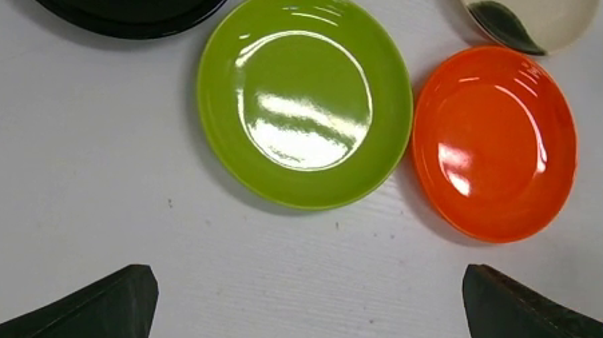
Question: Does reaching the orange plate at column 494, row 134 mean moving the hand left or right? Return JSON.
Answer: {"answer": "right"}

Question: Teleop check — nudging the hand 300 millimeters forward, would it still be short of the green plate at column 306, row 94? Return JSON.
Answer: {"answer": false}

Question: 300 millimeters forward along the gripper axis — would that still leave it short of the orange plate at column 494, row 134? Return JSON.
Answer: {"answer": false}

